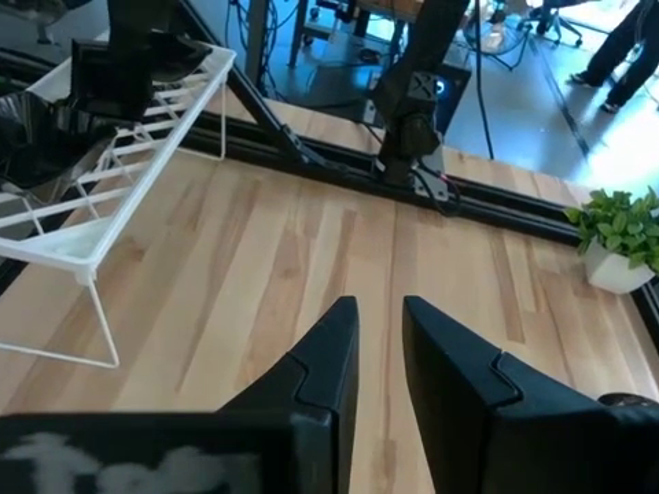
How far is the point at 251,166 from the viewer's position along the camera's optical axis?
2.081 ft

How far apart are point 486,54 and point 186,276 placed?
371.3 centimetres

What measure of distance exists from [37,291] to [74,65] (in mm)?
213

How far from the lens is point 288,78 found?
7.885ft

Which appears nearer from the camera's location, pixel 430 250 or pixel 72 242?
pixel 72 242

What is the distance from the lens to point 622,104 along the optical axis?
3422 mm

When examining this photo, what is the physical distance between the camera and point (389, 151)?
0.61 metres

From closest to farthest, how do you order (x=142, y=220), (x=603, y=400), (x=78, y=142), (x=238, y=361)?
(x=78, y=142)
(x=238, y=361)
(x=603, y=400)
(x=142, y=220)

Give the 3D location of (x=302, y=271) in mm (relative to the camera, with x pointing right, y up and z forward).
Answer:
(-30, -28, 518)

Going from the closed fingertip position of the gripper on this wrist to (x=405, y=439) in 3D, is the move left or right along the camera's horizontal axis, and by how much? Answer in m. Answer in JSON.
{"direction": "right", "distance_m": 0.054}

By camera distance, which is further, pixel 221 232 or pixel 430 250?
pixel 430 250

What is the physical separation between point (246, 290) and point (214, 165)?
0.721ft

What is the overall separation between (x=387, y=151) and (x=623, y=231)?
1.028 feet

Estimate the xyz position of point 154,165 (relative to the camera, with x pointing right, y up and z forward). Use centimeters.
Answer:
(-14.1, 6.6, 36.6)

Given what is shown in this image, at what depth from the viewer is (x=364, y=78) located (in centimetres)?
257.9

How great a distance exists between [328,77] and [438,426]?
8.589ft

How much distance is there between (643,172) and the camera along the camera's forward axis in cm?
275.7

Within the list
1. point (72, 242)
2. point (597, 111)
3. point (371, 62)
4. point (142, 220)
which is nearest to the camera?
point (72, 242)

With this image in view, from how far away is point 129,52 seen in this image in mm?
383

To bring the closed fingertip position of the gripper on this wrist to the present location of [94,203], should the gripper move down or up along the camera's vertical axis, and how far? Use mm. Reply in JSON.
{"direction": "up", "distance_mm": 51}

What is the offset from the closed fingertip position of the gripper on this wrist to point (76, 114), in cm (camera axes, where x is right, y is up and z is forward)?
(-20.6, 11.8, 23.3)

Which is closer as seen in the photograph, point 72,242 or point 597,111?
point 72,242

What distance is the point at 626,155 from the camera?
2.86 meters

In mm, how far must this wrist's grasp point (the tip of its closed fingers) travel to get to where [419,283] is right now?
444

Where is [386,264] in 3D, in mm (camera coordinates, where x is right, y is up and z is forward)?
(71, -21, 553)

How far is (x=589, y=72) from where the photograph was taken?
11.481ft

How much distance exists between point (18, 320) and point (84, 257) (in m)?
0.18
